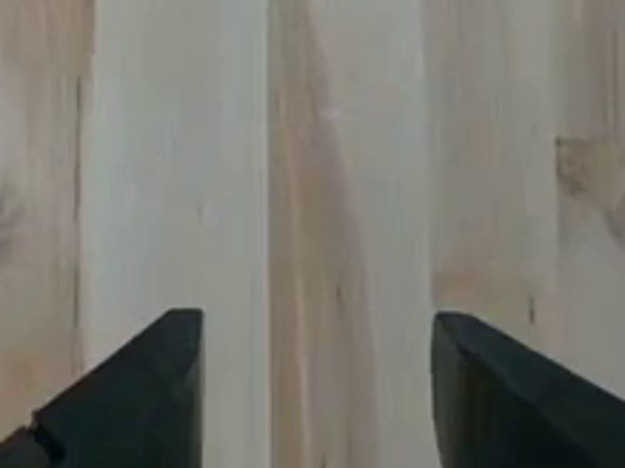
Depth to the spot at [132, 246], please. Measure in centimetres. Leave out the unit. 20.5
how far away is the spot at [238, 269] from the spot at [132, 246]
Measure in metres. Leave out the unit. 0.026
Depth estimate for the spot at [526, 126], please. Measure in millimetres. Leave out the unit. 262
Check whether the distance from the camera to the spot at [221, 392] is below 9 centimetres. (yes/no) No
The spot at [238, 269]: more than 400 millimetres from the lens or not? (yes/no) No
